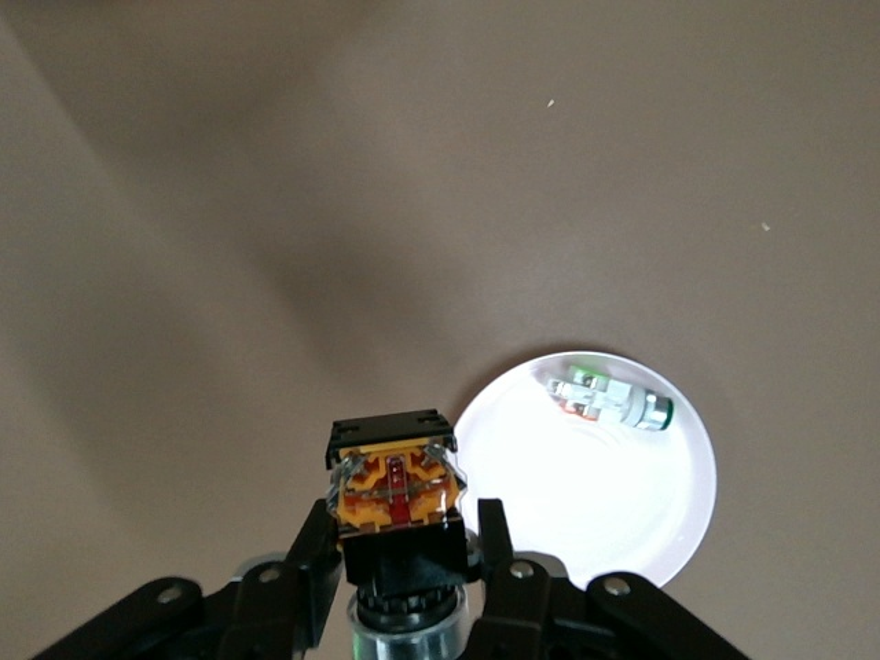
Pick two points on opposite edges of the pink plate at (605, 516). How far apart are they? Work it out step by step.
Actual size ≈ 18.3 cm
Opposite edges: (473, 399), (707, 529)
Apparent size = √((707 − 473)² + (529 − 399)²) = 268 px
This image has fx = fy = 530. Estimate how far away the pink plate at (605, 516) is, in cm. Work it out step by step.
Distance = focal length × actual size ÷ apparent size = 530 × 18.3 ÷ 268 = 36.2 cm
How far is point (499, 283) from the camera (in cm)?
36.7
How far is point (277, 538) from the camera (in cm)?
39.0
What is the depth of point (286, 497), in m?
0.39
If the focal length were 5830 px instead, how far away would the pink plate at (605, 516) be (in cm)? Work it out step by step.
Distance = focal length × actual size ÷ apparent size = 5830 × 18.3 ÷ 268 = 398.1 cm
